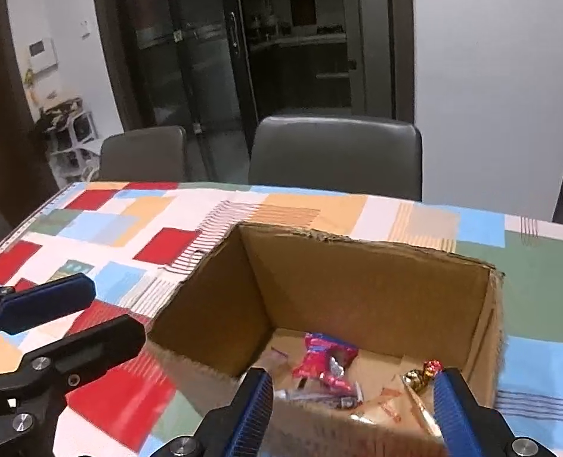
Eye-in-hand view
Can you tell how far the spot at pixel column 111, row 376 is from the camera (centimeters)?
41cm
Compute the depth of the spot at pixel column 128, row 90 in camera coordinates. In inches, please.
73in
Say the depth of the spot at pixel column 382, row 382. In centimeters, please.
33cm
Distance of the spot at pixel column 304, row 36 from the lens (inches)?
124in
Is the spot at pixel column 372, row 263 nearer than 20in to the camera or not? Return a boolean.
true
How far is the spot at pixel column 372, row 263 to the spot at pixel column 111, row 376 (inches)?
14in
